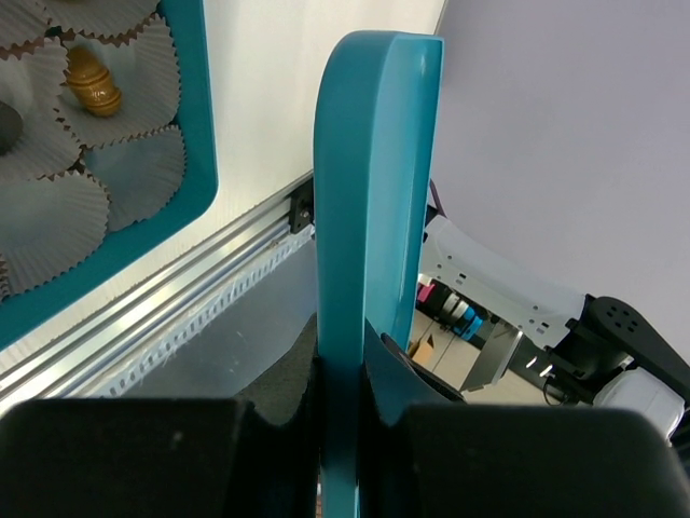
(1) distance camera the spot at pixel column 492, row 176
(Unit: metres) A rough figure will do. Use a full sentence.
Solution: The spot at pixel column 492, row 176 has a depth from the camera of 0.79 metres.
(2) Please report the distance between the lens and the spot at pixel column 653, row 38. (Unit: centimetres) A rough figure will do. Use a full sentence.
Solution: The range from the camera to the spot at pixel column 653, row 38 is 55 centimetres.
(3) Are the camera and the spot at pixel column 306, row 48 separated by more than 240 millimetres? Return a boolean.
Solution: true
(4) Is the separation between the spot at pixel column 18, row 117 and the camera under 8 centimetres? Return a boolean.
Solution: false
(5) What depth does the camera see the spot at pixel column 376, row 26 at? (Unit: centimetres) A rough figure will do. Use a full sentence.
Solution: In this image, the depth of the spot at pixel column 376, row 26 is roughly 46 centimetres.
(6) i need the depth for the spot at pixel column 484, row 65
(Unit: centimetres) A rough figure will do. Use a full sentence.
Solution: The spot at pixel column 484, row 65 is at a depth of 69 centimetres.
